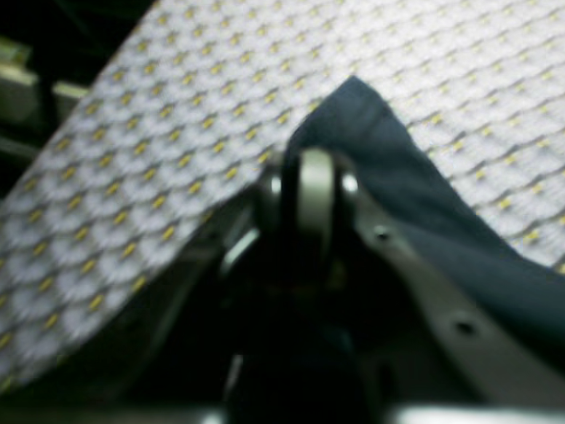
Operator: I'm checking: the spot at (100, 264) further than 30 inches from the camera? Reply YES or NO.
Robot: NO
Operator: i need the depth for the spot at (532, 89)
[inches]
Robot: 12.1 inches
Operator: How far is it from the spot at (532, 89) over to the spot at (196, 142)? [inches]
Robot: 10.8 inches
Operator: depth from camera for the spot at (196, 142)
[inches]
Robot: 12.4 inches
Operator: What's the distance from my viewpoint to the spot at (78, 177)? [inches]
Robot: 12.0 inches
